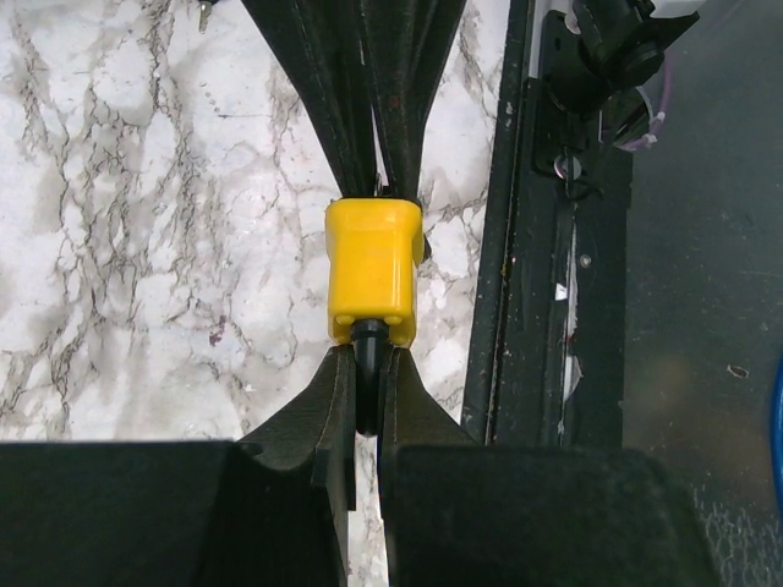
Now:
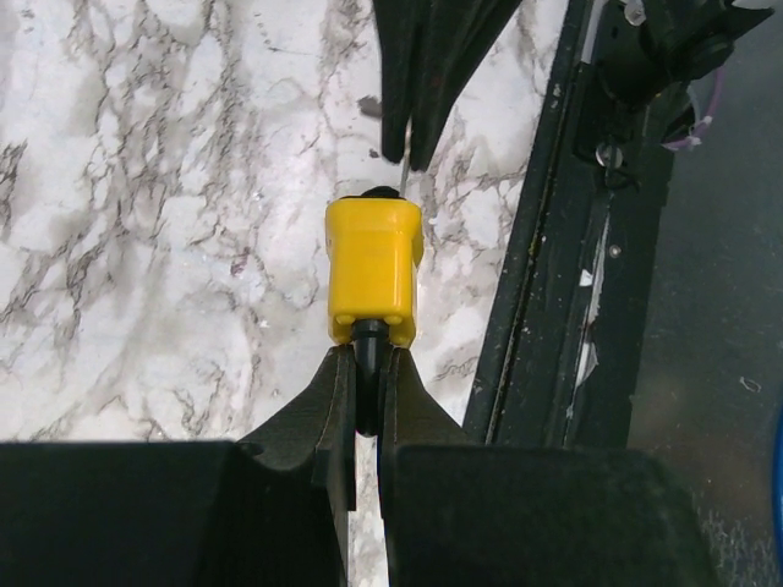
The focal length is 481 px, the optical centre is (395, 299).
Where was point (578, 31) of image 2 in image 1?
[521, 47]
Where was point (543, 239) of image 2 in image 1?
[513, 259]
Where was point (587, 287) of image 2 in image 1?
[563, 301]
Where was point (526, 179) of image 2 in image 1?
[489, 202]
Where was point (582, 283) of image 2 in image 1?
[558, 297]
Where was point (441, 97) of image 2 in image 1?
moved
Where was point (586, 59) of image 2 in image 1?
[533, 74]
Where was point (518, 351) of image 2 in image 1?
[502, 375]
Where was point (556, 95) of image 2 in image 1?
[509, 114]
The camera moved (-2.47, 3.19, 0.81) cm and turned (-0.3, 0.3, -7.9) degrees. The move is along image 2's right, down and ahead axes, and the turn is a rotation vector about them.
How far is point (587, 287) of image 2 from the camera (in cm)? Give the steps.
Same point in image 1: (563, 301)
Lens distortion: small
Corrected for the turn = (563, 301) rotated by (0.3, -0.3, 7.9) degrees = (558, 321)
Shift in y = 321 − 287 = 34 px
Pixels from centre = 321 − 299 = 22 px
Depth = (focal length × move down − pixels from centre × move ahead) ÷ shift = (481 × 3.19 − 22 × 0.81) ÷ 34 = (1534.39 − 17.82) ÷ 34 = 1516.57 ÷ 34 = 44.6 cm
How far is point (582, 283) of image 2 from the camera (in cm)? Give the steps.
Same point in image 1: (558, 297)
Lens distortion: small
Corrected for the turn = (558, 297) rotated by (0.3, -0.3, 7.9) degrees = (554, 317)
Shift in y = 317 − 283 = 34 px
Pixels from centre = 317 − 299 = 18 px
Depth = (focal length × move down − pixels from centre × move ahead) ÷ shift = (481 × 3.19 − 18 × 0.81) ÷ 34 = (1534.39 − 14.58) ÷ 34 = 1519.81 ÷ 34 = 44.7 cm
